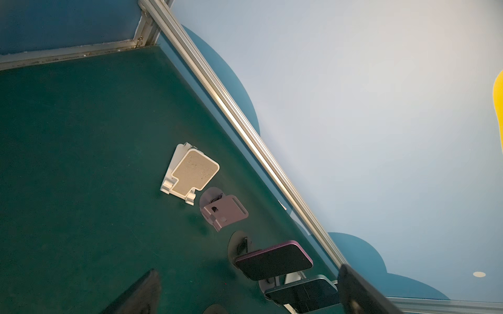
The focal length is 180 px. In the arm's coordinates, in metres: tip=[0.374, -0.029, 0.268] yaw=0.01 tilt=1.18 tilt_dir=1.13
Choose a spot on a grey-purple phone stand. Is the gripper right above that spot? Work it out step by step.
Grey-purple phone stand: at (222, 209)
Spot straight below the gripper: (114, 281)
Error right in the picture ≈ 0.134 m
Error up in the picture ≈ 0.114 m
Picture right, in the arm's axes = (cos(yaw), sin(yaw)) = (cos(0.01), sin(0.01)) = (1.000, 0.010)
Picture up, in the arm's axes = (-sin(yaw), cos(yaw)) = (-0.010, 1.000)
Move = error right · picture right + error up · picture up = 0.134 · (1.000, 0.010) + 0.114 · (-0.010, 1.000) = (0.133, 0.115) m
Goal = tip + move = (0.374, -0.029) + (0.133, 0.115) = (0.507, 0.086) m
Distance to move = √(0.133² + 0.115²) = 0.176 m
Lined up (within 0.02 m)? 0.176 ≥ 0.02, so no
